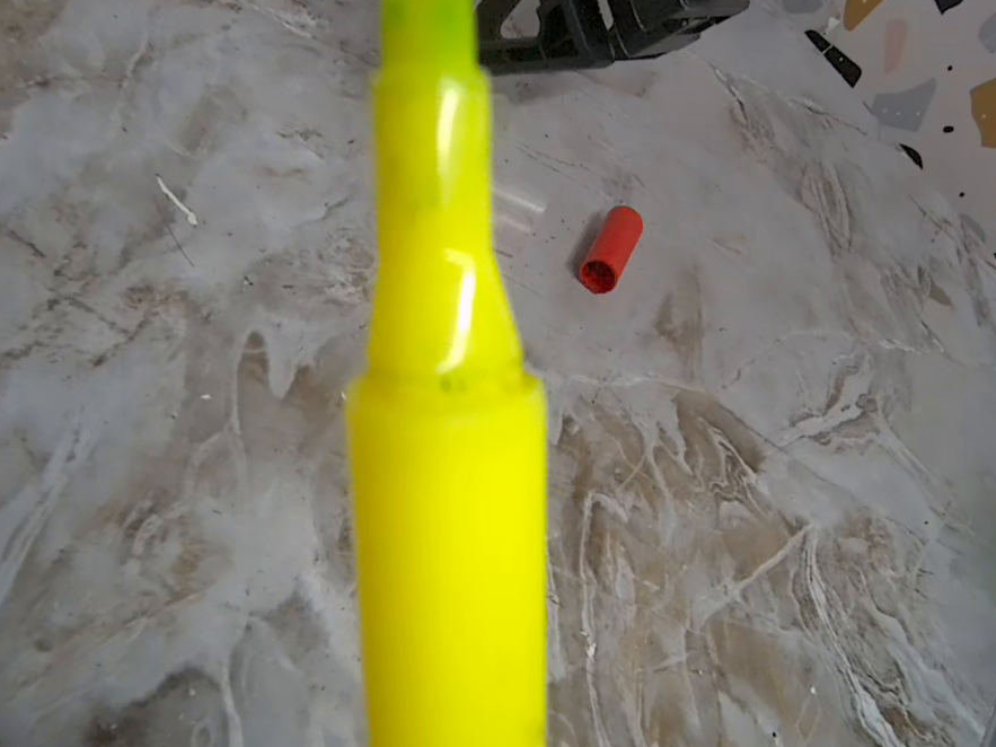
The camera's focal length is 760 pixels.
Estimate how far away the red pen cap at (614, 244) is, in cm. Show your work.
Actual size ≈ 3.7 cm
Opposite edges: (591, 290), (632, 209)
Size in pixels = √((632 − 591)² + (290 − 209)²) = 91 px
Distance = focal length × actual size ÷ size in pixels = 760 × 3.7 ÷ 91 = 30.9 cm
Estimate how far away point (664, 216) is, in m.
0.354
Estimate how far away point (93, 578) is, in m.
0.179
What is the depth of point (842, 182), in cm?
45.6
